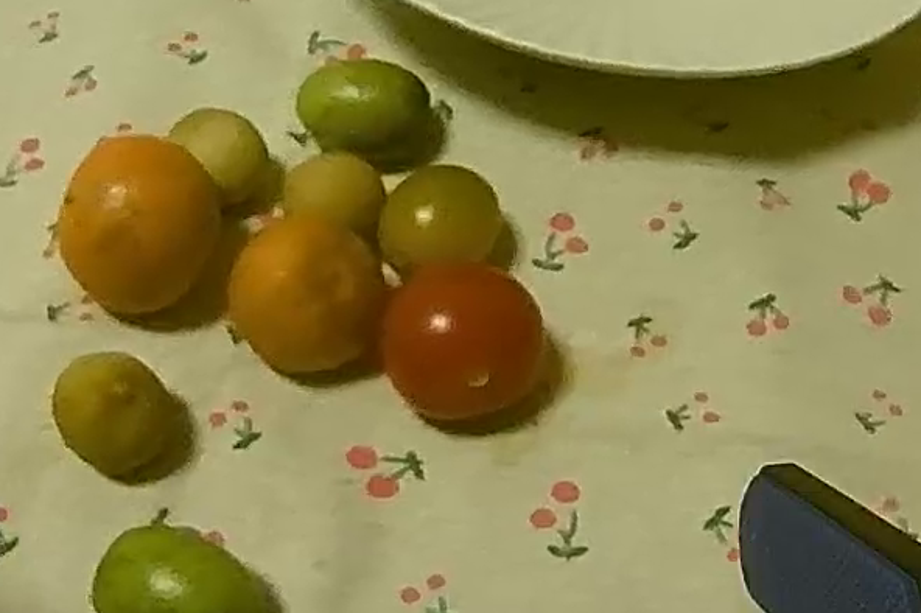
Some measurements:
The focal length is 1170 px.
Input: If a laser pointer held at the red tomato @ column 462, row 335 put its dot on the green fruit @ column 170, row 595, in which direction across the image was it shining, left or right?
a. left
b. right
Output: a
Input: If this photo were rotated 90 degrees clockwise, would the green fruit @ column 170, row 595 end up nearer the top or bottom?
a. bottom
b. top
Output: b
